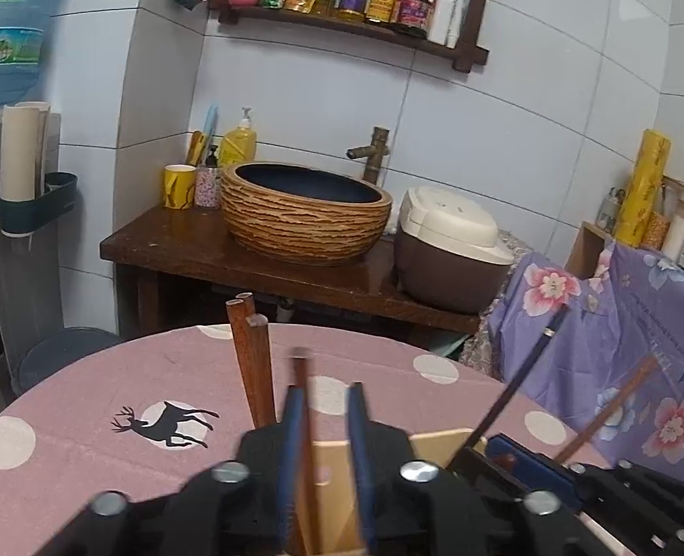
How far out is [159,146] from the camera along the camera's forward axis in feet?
2.968

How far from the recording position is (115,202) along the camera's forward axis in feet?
2.482

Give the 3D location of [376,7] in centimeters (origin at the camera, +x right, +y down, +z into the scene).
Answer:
(9.7, -70.0, 86.2)

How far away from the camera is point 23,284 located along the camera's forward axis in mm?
662

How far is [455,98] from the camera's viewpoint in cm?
104.0

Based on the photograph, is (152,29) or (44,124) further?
(152,29)

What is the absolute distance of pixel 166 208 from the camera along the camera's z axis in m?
0.965

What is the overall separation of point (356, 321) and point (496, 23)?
946 millimetres

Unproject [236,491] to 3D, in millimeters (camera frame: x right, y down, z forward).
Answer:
(-20, 42, 68)

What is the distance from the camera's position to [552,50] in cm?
95.8

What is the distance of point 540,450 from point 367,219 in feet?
1.741

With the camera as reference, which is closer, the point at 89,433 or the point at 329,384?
the point at 89,433

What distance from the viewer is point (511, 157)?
1106 millimetres

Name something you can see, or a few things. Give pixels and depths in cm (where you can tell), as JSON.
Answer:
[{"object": "rice cooker", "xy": [447, 248], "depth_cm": 69.6}, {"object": "brown chopstick", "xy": [302, 444]}, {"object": "woven sink bowl", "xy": [304, 212], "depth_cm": 72.9}]

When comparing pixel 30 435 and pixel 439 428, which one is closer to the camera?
pixel 30 435

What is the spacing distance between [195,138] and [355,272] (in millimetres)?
606

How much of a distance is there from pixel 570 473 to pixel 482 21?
1192 millimetres

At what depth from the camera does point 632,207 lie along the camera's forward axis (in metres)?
0.946
